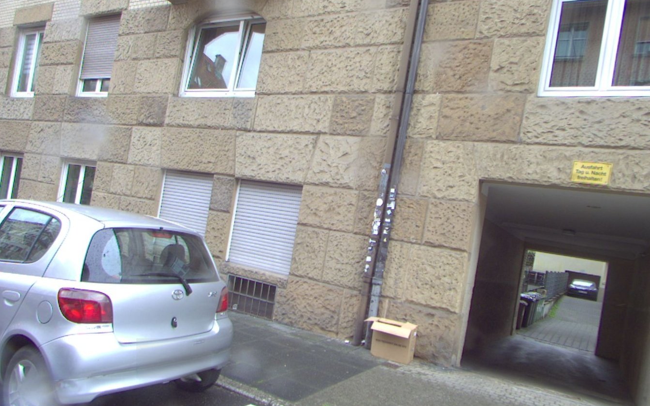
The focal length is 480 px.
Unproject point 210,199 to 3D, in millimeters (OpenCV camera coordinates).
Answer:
(-2062, -47, 8584)

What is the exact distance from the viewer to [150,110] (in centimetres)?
953

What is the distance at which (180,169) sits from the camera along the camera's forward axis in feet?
29.2

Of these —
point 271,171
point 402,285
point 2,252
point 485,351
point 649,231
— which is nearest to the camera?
point 2,252

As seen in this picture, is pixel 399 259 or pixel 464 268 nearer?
pixel 464 268

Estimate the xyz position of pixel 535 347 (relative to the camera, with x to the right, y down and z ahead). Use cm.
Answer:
(561, 370, 1254)

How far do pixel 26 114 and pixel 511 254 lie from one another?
12700 mm

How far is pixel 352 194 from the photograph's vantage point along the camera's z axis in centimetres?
706

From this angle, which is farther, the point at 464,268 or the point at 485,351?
the point at 485,351

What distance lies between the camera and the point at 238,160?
26.8 feet

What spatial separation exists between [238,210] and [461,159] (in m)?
3.86

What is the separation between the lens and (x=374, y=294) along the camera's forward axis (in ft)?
21.3

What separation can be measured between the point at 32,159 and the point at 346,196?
8.68 metres

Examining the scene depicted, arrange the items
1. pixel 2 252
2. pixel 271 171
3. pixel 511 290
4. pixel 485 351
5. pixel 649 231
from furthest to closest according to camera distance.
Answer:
1. pixel 511 290
2. pixel 485 351
3. pixel 649 231
4. pixel 271 171
5. pixel 2 252

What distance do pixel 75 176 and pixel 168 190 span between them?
3.70 metres

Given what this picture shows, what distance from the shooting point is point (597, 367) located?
10805 millimetres

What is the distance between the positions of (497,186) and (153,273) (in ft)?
15.7

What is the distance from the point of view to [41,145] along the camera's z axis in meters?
11.3

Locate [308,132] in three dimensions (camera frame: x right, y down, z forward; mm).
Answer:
(-259, -1057, 7550)

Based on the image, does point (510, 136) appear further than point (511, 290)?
No

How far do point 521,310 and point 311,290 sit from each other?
11.1 m

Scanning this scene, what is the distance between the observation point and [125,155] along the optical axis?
32.0 ft

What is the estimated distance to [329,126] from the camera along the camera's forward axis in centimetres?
740
